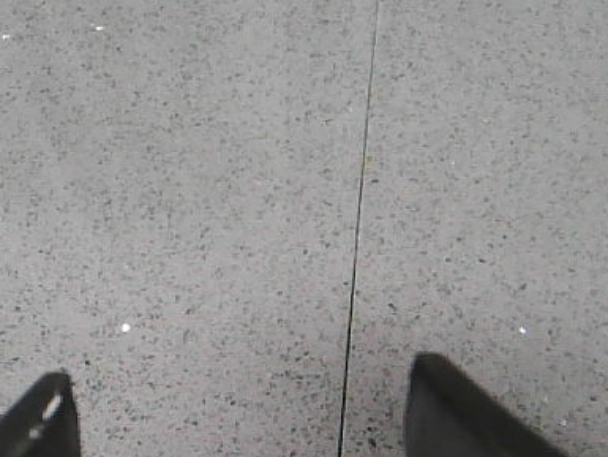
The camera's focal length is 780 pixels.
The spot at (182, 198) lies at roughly 15.5 inches from the camera.
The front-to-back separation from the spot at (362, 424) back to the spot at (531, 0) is 3.9 inches.
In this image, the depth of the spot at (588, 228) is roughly 15.6 inches.
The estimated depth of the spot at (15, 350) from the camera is 14.1 inches.
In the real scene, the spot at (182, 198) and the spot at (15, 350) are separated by 4.3 inches, point to point.
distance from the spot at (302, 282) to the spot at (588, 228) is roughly 5.6 inches
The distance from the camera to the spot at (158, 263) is 14.9 inches.
